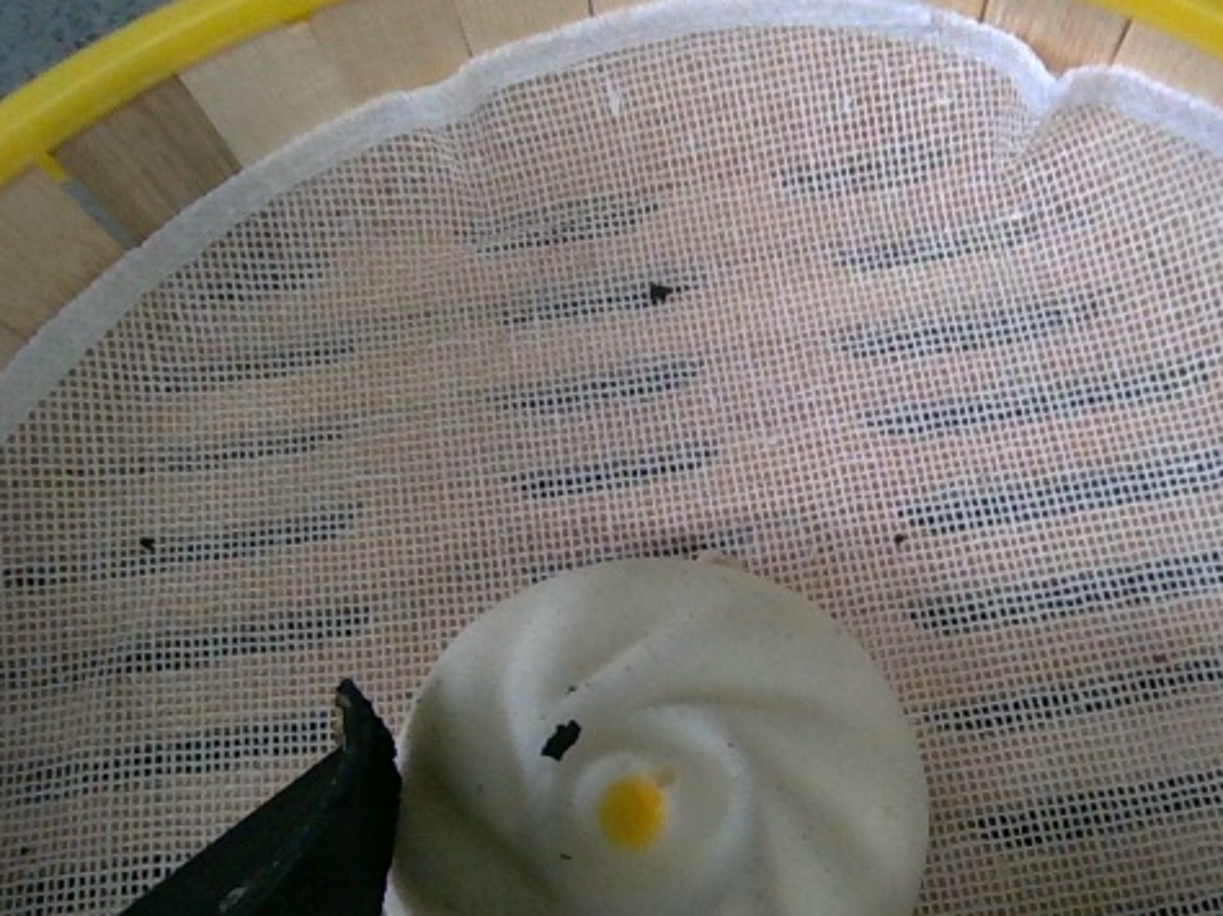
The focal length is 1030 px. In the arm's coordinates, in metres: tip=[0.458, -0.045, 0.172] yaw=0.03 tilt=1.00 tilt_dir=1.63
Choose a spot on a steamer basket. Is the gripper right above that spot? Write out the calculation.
Steamer basket: pixel (99, 150)
Spot straight below the gripper: (811, 768)
Offset right in the image ≈ -0.084 m
Offset up in the image ≈ 0.070 m
Image right, in the arm's axes = (cos(yaw), sin(yaw)) = (cos(0.03), sin(0.03)) = (1.000, 0.030)
Image up, in the arm's axes = (-sin(yaw), cos(yaw)) = (-0.030, 1.000)
Move = offset right × image right + offset up × image up = -0.084 × (1.000, 0.030) + 0.070 × (-0.030, 1.000) = (-0.086, 0.067) m
Target = tip + move = (0.458, -0.045) + (-0.086, 0.067) = (0.372, 0.022) m
Length of the move = √((-0.086)² + 0.067²) = 0.109 m
Lined up (within 0.02 m)? 0.109 ≥ 0.02, so no
